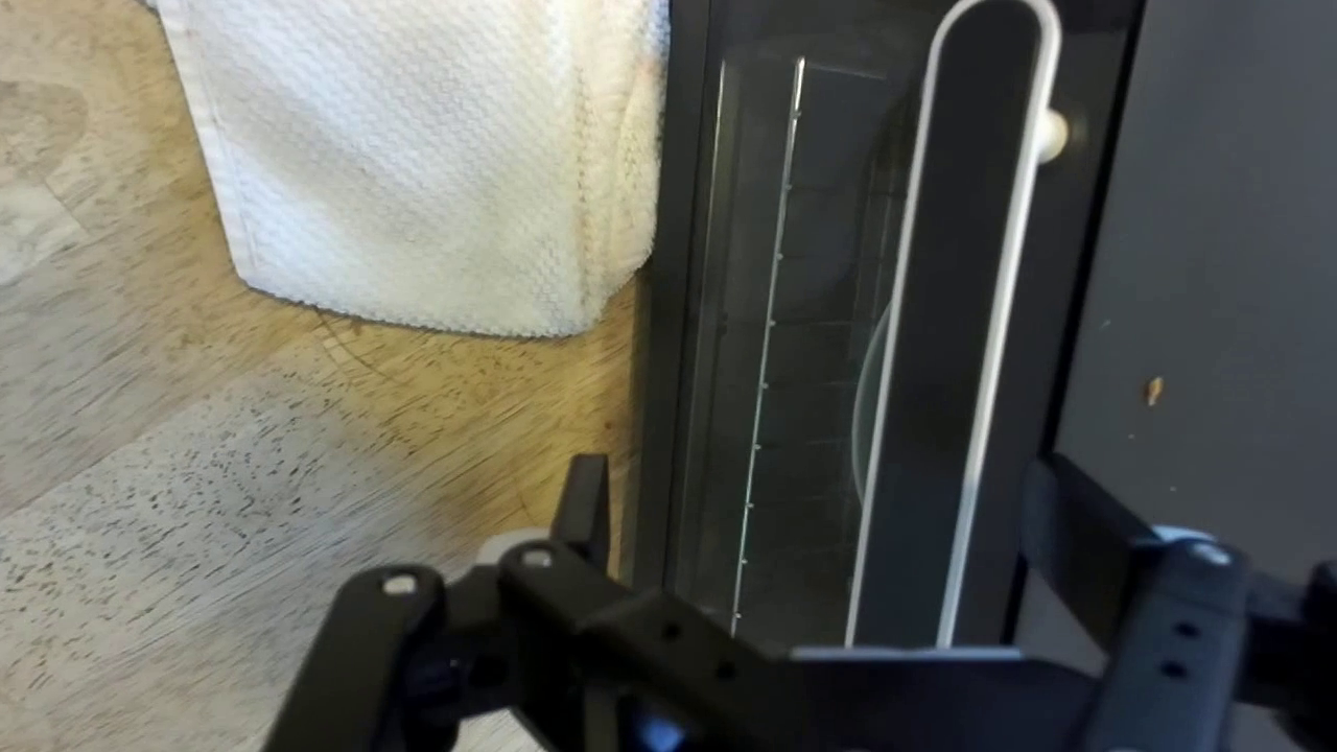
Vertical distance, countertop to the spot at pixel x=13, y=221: 0.0 centimeters
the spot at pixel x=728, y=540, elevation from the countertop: 5.5 centimeters
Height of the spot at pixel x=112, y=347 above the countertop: 0.0 centimeters
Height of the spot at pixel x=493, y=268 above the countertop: 1.8 centimeters
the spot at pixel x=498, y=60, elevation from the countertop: 1.8 centimeters
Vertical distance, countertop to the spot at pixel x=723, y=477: 5.4 centimeters
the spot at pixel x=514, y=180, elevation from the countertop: 1.9 centimeters
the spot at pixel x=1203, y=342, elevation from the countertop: 20.7 centimeters
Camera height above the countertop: 31.9 centimeters
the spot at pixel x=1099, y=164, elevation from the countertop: 20.1 centimeters
